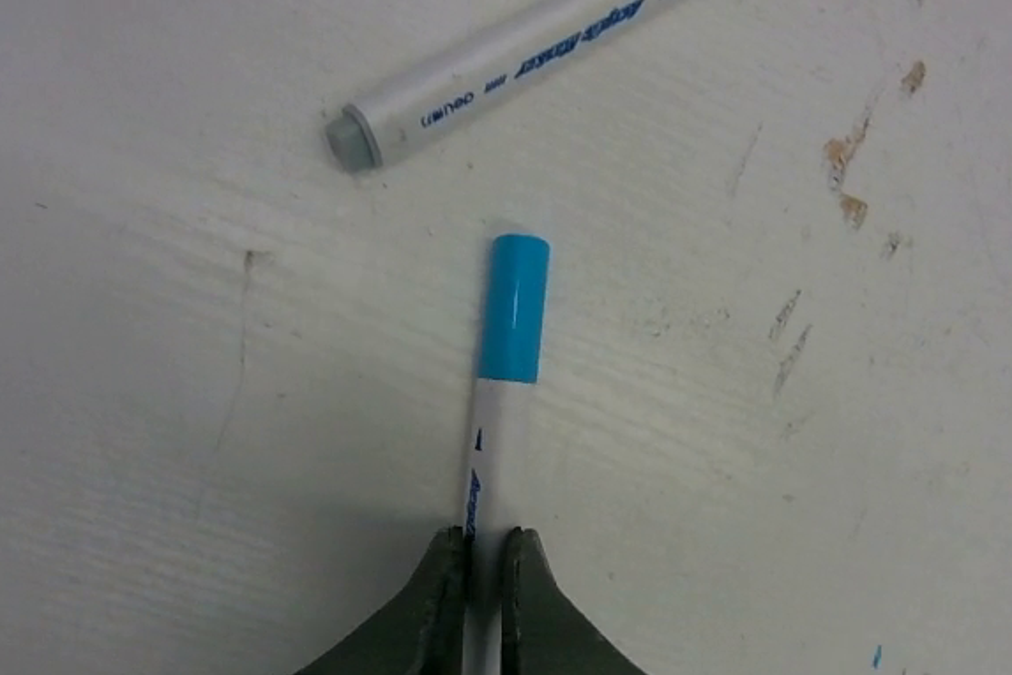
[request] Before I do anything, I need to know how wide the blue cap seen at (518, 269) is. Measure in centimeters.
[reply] 1.2 centimeters
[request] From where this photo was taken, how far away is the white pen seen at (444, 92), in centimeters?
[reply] 13.8 centimeters
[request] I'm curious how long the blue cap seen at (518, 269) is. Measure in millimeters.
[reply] 30 millimeters
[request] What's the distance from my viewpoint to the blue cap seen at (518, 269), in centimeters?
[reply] 14.3 centimeters
